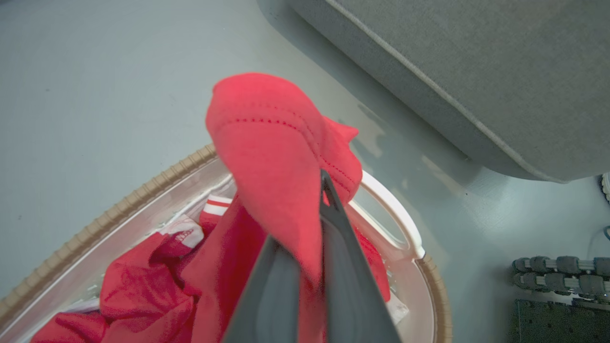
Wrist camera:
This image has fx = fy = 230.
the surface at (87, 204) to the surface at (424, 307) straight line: 14 inches.
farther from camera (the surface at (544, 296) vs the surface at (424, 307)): The surface at (544, 296).
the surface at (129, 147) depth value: 12 inches.
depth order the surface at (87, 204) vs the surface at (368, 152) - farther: The surface at (368, 152).
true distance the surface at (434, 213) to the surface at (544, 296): 9 inches.
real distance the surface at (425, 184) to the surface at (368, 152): 4 inches.
